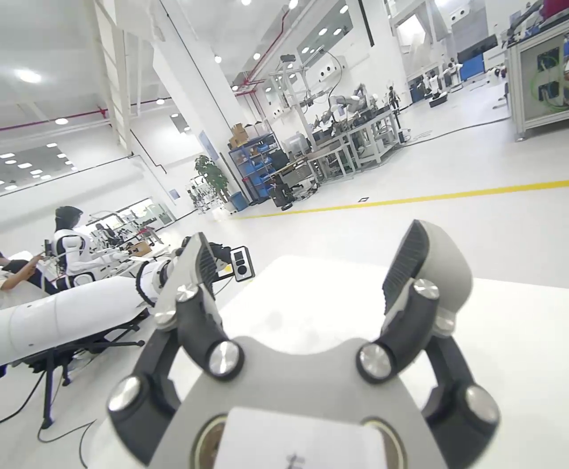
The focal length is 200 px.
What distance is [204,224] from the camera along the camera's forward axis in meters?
5.754

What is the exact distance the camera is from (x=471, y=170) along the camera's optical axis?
208.5 cm

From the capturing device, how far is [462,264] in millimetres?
73

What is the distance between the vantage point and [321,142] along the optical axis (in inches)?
168.80

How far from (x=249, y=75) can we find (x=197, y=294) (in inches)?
316.75

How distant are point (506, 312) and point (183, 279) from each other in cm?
41.2

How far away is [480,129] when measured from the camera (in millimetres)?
2943

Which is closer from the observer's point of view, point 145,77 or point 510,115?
point 510,115

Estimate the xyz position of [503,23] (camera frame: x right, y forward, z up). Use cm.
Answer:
(407.8, 393.7, 395.6)

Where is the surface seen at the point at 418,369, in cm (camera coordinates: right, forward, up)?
(16.0, 27.0, -20.6)

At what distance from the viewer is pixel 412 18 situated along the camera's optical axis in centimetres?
463.4

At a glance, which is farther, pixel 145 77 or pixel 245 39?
pixel 245 39

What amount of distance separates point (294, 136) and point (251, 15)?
11.781 feet

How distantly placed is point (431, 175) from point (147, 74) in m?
6.719

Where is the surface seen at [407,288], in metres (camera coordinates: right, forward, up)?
(0.040, 0.074, -0.026)

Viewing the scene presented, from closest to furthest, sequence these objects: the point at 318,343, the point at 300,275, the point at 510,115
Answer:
the point at 318,343
the point at 300,275
the point at 510,115

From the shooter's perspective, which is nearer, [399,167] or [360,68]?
[399,167]

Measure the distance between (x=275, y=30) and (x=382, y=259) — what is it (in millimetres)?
7323

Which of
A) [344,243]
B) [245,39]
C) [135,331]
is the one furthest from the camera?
[245,39]

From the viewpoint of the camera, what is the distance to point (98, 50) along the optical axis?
393.2 cm

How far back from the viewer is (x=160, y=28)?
13.111ft

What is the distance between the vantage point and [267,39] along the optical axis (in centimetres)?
592.9

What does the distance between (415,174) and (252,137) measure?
13.206ft
